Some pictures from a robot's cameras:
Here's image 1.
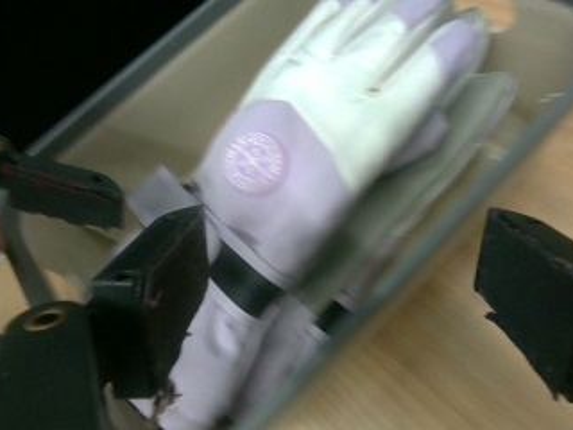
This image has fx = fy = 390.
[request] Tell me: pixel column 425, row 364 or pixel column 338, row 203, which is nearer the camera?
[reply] Pixel column 338, row 203.
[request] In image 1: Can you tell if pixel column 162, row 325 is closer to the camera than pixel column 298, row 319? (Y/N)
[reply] Y.
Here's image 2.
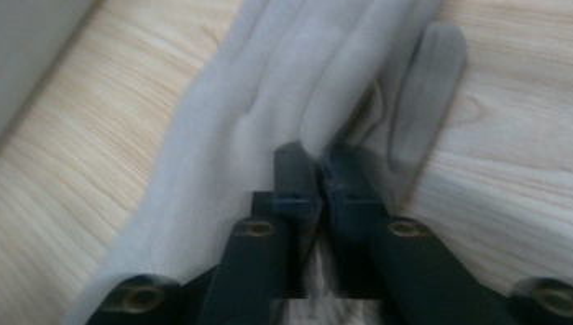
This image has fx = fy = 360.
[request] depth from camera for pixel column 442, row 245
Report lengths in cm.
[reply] Approximately 6.7 centimetres.
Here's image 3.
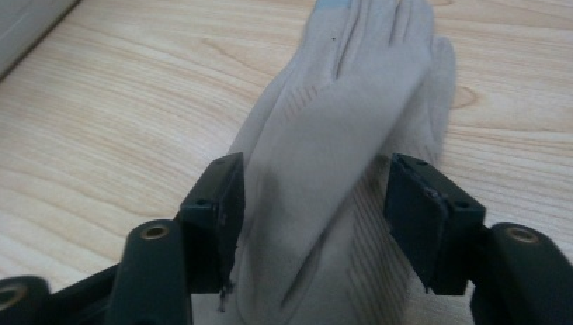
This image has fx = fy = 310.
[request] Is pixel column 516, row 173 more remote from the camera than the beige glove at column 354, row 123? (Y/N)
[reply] Y.
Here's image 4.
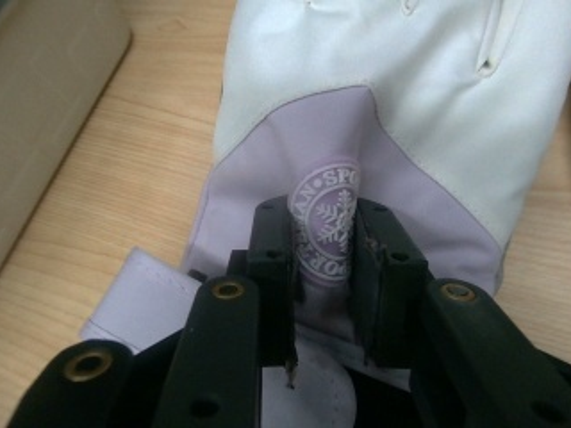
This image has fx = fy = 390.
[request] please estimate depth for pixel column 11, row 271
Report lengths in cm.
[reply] Approximately 20.4 centimetres.
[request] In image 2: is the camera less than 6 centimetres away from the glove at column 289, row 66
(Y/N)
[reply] N.
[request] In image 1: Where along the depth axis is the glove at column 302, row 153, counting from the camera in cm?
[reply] Approximately 17.8 centimetres.
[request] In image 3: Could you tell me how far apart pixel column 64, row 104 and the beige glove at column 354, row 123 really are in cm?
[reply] Approximately 15.1 centimetres.
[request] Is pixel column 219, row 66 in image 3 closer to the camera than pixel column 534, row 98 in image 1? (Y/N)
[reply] Y.
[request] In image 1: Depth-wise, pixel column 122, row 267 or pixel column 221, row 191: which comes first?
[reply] Pixel column 122, row 267.
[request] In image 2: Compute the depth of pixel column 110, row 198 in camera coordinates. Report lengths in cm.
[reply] Approximately 16.8 centimetres.
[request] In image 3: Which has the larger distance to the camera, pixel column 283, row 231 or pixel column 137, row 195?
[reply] Pixel column 137, row 195.
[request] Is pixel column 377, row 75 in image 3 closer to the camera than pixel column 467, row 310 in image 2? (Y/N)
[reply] N.
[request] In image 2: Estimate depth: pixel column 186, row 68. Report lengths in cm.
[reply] Approximately 18.1 centimetres.
